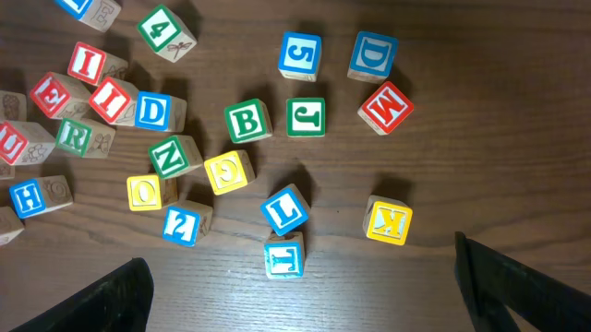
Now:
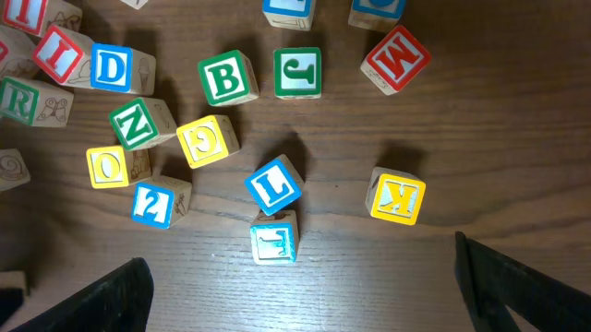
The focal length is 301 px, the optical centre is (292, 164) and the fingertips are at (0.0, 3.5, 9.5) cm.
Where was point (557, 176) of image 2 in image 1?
[525, 205]
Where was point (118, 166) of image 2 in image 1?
[153, 192]
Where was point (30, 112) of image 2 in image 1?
[82, 146]
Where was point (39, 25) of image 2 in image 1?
[96, 76]
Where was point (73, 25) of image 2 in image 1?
[120, 74]
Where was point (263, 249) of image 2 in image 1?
[275, 265]
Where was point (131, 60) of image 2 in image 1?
[170, 105]
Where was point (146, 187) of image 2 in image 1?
[176, 210]
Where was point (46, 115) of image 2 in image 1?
[94, 148]
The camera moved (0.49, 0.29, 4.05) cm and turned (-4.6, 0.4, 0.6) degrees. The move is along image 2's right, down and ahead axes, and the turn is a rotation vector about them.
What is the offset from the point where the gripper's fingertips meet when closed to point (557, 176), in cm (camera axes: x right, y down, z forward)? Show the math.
Match in image 1: (525, 205)
Lens distortion: small
Without the rotation = (525, 205) rotated by (4.6, -0.4, -0.6) degrees = (520, 178)
Parallax in x = 520 − 557 = -37 px
Pixels from centre = 520 − 292 = 228 px
Depth = (focal length × move right − pixels from centre × move ahead) / parallax = (301 × 0.49 − 228 × 4.05) / (-37) = (147.49 − 923.4) / (-37) = -775.91 / (-37) = 21.0 cm
Right of the camera ≈ 18.8 cm
Down from the camera ≈ 0.8 cm
From the fingertips = (right, down, depth) − fingertips = (18.8, 0.8, 21.0) − (0.0, 3.5, 9.5) = (18.8, -2.7, 11.5) cm
Would closing now pinch that exact spot? no
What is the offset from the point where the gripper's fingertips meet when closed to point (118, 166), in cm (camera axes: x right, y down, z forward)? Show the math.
Match in image 1: (153, 192)
Lens distortion: small
Without the rotation = (153, 192) rotated by (4.6, -0.4, -0.6) degrees = (151, 169)
Parallax in x = 151 − 118 = 33 px
Pixels from centre = 151 − 292 = -141 px
Depth = (focal length × move right − pixels from centre × move ahead) / parallax = (301 × 0.49 − (-141) × 4.05) / 33 = (147.49 − (-571.05)) / 33 = 718.54 / 33 = 21.8 cm
Right of the camera = (x − centre x) × depth / focal length = (118 − 292) × 21.8 / 301 = -12.6 cm
Down from the camera = (y − centre y) × depth / focal length = (166 − 164) × 21.8 / 301 = 0.1 cm
From the fingertips = (right, down, depth) − fingertips = (-12.6, 0.1, 21.8) − (0.0, 3.5, 9.5) = (-12.6, -3.4, 12.3) cm
Would closing now pinch that exact spot? no
